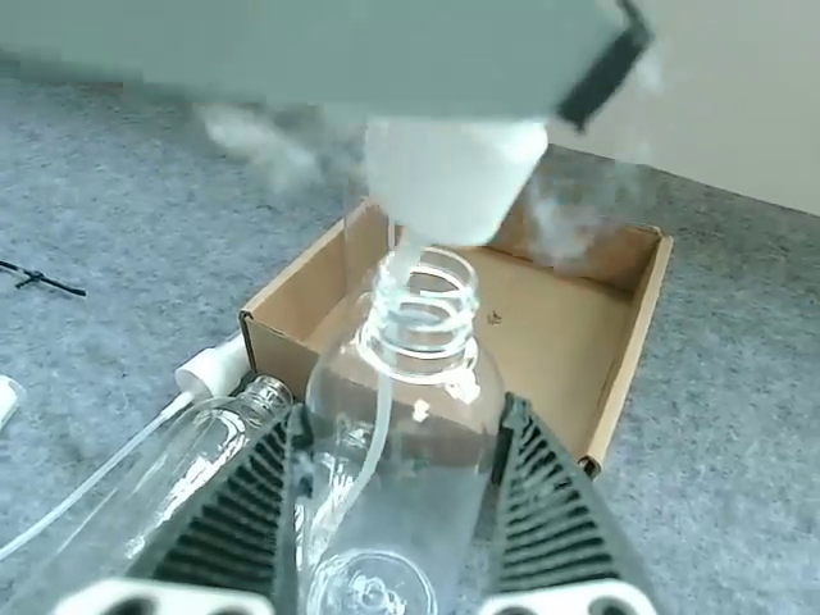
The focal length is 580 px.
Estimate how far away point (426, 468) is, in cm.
11.7
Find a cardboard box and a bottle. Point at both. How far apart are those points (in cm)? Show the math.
Cardboard box: pixel (565, 336), depth ≈ 29.7 cm
Bottle: pixel (405, 400), depth ≈ 11.1 cm
Difference across the image ≈ 7.7 cm
Depth difference = 29.7 - 11.1 = 18.6 cm
Straight-line distance = sqrt(difference across the image^2 + depth difference^2) = sqrt(7.7^2 + 18.6^2) = 20.1 cm
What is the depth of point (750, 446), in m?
0.252
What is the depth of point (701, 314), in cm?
31.6
